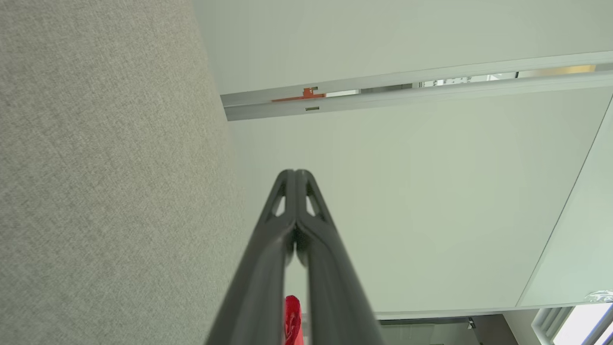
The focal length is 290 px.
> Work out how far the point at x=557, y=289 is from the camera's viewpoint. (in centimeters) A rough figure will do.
roughly 111 cm
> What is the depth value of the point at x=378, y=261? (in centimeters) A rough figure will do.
roughly 107 cm
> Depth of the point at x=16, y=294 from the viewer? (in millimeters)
roughly 125 mm
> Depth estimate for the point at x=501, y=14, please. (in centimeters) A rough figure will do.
roughly 61 cm
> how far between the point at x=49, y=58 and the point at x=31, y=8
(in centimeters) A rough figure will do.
roughly 3 cm
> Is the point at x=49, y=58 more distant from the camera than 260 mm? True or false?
false
